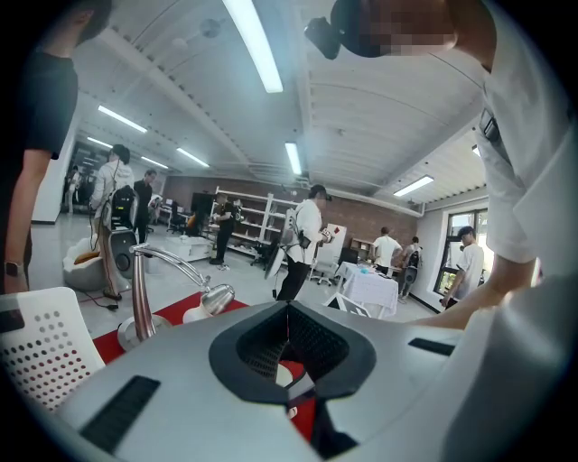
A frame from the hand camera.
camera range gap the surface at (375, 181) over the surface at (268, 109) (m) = 1.5
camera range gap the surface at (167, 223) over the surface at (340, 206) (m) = 0.7
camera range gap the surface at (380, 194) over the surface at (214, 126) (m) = 1.5
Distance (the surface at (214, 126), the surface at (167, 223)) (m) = 4.9
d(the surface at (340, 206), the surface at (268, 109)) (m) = 3.3
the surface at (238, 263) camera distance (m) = 3.3
